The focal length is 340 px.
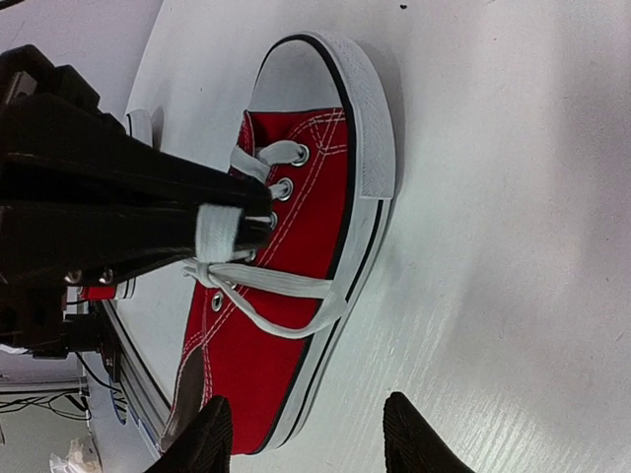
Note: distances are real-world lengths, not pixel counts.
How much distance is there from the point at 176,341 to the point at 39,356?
297mm

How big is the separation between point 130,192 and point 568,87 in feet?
0.530

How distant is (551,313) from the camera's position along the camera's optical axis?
103 millimetres

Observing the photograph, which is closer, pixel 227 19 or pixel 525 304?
pixel 525 304

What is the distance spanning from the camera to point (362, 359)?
16.1 centimetres

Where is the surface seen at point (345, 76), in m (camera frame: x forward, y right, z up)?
(0.135, 0.016, 0.069)

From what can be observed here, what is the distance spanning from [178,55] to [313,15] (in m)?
0.259

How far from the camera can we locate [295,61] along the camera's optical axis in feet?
0.477

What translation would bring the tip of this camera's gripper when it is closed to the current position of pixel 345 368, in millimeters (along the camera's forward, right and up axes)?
(74, 17, -17)

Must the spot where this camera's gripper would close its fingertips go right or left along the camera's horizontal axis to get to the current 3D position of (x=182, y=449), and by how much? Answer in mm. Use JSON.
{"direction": "left", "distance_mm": 31}

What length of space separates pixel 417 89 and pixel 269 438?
0.657ft

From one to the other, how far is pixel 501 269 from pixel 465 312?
0.023m

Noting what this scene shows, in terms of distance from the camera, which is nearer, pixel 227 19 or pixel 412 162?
pixel 412 162

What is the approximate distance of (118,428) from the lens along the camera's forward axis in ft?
1.477

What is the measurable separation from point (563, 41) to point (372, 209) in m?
0.116

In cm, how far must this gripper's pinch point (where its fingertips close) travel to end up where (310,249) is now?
6.6

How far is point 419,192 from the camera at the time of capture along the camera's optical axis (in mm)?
148

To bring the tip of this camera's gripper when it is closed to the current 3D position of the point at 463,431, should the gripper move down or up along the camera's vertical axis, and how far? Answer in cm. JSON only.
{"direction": "down", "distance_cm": 3.3}

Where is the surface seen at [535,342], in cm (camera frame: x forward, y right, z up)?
(10.6, 8.7, -4.0)

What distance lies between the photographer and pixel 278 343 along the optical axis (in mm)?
148

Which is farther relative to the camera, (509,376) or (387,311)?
(387,311)

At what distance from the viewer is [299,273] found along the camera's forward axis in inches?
5.62

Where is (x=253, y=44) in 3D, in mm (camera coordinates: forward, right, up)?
(254, -46, 163)

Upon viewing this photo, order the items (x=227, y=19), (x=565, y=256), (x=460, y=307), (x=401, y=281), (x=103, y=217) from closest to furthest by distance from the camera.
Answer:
(x=103, y=217)
(x=565, y=256)
(x=460, y=307)
(x=401, y=281)
(x=227, y=19)

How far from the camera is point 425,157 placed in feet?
0.480

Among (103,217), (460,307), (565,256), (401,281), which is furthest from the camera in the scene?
(401,281)

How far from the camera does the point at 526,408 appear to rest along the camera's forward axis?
0.340 ft
